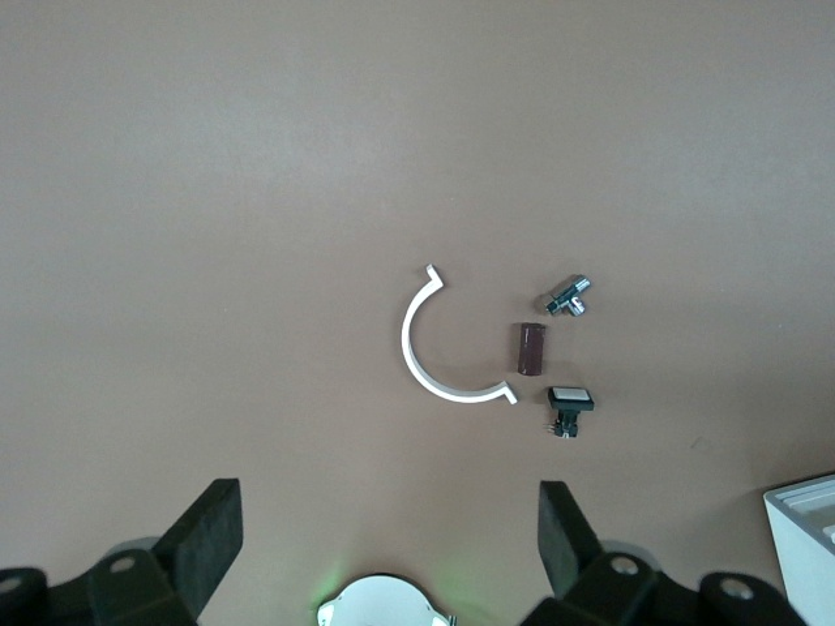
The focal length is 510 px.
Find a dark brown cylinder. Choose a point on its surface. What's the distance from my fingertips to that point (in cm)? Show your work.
Where the fingertips would meet: at (389, 509), depth ≈ 16.4 cm
Dark brown cylinder: at (531, 338), depth ≈ 60.4 cm
Ahead = object depth - fingertip depth = 60.4 - 16.4 = 44.0 cm
Right of the fingertips ≈ 14.1 cm
Down from the fingertips ≈ -3.9 cm
Total distance = sqrt(ahead^2 + right^2 + down^2) = sqrt(44.0^2 + 14.1^2 + (-3.9)^2) = 46.4 cm
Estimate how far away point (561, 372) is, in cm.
63.6
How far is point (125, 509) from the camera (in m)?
0.715
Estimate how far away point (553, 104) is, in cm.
57.2
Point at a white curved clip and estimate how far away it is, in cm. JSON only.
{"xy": [500, 390], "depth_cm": 62.3}
